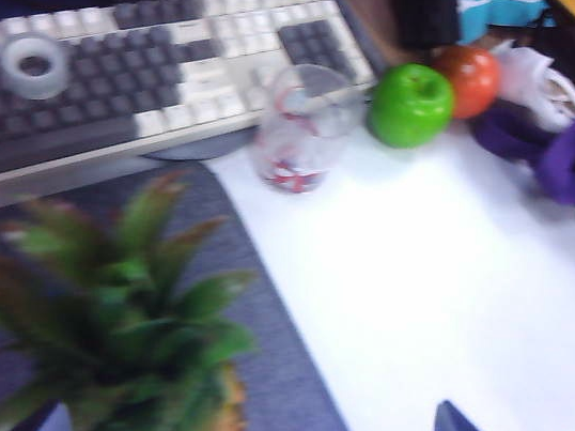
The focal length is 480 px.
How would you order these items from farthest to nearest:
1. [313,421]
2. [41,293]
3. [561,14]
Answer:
[561,14] → [313,421] → [41,293]

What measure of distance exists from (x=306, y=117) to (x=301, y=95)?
0.066 ft

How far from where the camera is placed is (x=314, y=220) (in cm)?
43.7

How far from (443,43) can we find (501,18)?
0.423 ft

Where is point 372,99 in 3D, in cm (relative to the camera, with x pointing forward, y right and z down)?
(47.9, 8.4, -11.5)

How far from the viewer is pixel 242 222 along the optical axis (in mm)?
393

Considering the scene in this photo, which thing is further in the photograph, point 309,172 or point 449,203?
point 449,203

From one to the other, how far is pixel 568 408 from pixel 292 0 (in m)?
0.452

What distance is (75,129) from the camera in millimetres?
375

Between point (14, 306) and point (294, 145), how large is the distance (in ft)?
0.873

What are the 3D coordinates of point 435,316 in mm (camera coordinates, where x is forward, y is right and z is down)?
(421, 129, 87)

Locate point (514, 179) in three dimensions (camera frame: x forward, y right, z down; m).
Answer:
(0.529, 0.249, -0.040)

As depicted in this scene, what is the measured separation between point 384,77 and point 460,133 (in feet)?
0.430

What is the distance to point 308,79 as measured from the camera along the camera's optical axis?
417 millimetres

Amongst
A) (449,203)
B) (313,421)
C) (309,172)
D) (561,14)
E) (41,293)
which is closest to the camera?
(41,293)

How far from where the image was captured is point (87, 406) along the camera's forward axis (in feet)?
0.571

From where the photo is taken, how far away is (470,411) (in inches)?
15.25

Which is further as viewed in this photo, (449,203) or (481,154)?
(481,154)

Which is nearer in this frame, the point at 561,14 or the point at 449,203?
the point at 449,203

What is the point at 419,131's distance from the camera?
46.5 cm

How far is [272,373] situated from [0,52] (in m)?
0.300

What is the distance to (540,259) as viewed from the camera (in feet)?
1.586

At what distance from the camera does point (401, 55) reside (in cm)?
53.4
